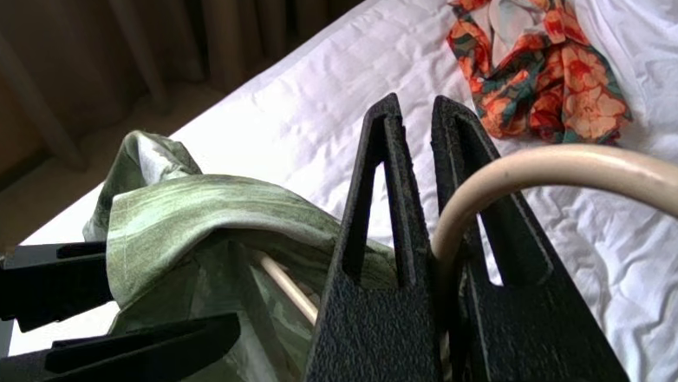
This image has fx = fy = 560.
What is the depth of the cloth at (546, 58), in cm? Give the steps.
Real span ~ 22.4 cm
Opposite edges: (471, 93), (587, 39)
Apparent span = sqrt((587 - 471)**2 + (93 - 39)**2) = 128 px
Distance from the camera = focal length * real span / apparent span = 560 * 22.4 / 128 = 98.0 cm
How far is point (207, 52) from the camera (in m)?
1.99
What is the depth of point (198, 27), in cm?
193.5
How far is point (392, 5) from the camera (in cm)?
118.6
